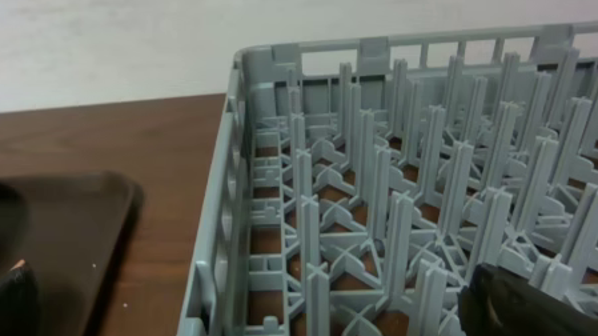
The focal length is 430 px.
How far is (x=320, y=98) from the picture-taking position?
501 mm

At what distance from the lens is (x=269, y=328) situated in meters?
0.265

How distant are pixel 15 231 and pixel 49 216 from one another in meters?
0.031

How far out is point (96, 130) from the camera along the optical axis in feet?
1.728

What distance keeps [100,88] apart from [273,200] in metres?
0.357

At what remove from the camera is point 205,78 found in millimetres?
586

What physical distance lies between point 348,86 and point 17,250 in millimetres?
347

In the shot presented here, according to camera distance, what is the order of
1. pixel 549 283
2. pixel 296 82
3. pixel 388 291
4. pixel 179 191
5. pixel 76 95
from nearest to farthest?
pixel 549 283 → pixel 388 291 → pixel 179 191 → pixel 296 82 → pixel 76 95

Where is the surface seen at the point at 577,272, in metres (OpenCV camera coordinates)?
(0.166, 0.062, 0.285)

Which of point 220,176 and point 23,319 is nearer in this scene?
point 23,319

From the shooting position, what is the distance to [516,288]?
0.292ft

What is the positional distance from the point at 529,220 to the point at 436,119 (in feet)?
0.317

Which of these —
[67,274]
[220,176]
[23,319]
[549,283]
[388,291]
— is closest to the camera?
[23,319]

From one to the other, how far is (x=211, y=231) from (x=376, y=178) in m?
0.131

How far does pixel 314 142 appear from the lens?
464 millimetres

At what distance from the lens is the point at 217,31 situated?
55.4 cm

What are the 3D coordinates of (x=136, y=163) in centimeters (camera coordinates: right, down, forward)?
(-17.9, -0.5, 45.8)

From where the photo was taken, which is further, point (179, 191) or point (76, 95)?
point (76, 95)

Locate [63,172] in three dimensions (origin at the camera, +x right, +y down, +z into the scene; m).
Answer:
(-0.243, 0.005, 0.420)

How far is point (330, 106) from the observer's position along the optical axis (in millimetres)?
503

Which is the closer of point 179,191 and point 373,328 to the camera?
point 373,328

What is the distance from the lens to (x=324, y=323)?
0.737 feet

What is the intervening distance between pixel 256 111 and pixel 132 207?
177 mm
